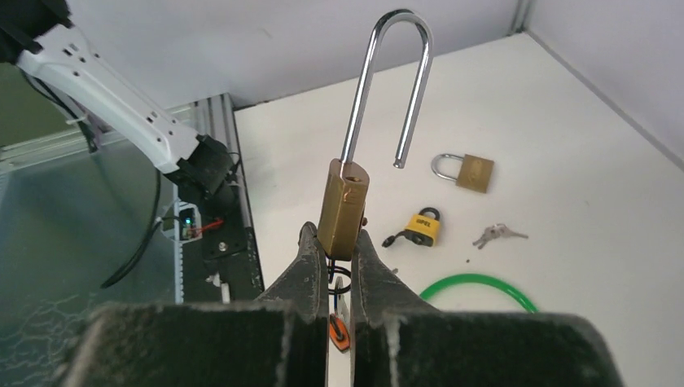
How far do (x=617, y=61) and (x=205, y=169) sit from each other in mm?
761

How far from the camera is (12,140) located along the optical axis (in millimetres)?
779

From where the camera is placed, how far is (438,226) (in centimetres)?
52.7

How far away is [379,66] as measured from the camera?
84.6 centimetres

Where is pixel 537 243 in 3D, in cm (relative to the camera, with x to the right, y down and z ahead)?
(29.3, 7.4, 52.0)

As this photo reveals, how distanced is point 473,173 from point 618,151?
0.262 m

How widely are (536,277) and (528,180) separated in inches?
6.80

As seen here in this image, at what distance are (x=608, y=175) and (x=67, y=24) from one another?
79.0 centimetres

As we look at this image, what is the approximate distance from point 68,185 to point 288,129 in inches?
17.50

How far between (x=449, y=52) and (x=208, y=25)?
0.565 meters

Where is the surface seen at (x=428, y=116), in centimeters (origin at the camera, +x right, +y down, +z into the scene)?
(17.2, -15.3, 69.4)

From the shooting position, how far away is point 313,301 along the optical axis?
0.076 m

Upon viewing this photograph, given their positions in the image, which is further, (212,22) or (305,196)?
(212,22)

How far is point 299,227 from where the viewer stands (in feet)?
1.904

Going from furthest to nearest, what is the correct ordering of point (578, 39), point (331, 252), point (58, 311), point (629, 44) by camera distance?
point (578, 39) > point (629, 44) > point (58, 311) > point (331, 252)

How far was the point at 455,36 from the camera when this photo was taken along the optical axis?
0.849 m

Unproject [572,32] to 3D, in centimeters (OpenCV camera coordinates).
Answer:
(48.5, -34.0, 72.8)

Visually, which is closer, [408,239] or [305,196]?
[408,239]

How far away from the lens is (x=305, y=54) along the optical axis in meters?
0.780

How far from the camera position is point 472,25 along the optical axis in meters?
0.837

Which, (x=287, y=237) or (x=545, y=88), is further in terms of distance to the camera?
(x=545, y=88)

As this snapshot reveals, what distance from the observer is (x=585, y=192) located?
56.0 cm

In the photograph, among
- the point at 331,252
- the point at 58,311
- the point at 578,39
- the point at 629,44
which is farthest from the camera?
the point at 578,39
